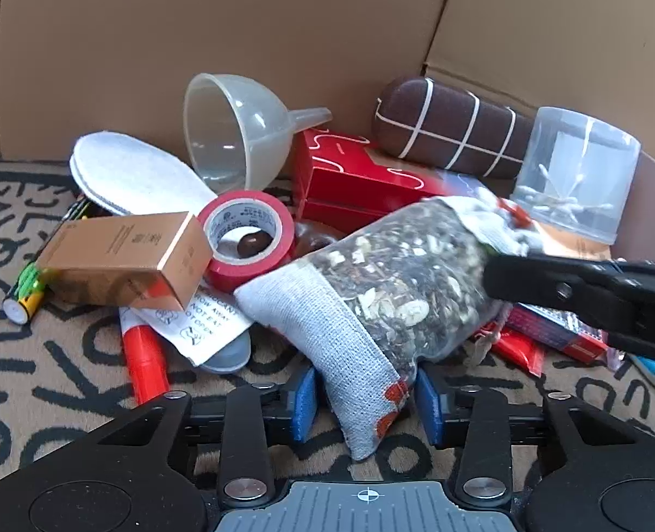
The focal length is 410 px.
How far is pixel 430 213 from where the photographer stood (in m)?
0.17

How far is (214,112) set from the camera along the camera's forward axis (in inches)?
9.96

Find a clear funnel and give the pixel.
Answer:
[234,132]

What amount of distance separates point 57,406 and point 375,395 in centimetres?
12.1

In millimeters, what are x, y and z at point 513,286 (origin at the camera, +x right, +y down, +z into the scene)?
(66, 7, 134)

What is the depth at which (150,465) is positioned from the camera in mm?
63

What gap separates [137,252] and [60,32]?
21.2 centimetres

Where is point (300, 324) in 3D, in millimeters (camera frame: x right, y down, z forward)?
(-10, 21, 147)

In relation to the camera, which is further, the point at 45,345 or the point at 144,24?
the point at 144,24

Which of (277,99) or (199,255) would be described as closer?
(199,255)

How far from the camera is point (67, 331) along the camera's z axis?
0.15 metres

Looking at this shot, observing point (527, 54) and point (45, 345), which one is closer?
point (45, 345)

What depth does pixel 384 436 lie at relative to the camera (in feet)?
0.49

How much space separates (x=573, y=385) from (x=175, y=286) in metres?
0.21

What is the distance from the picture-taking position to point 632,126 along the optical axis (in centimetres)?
32.5

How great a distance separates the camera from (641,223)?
255 millimetres

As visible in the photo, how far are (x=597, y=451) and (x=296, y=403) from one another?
0.08m

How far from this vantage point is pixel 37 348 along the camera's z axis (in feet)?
0.45
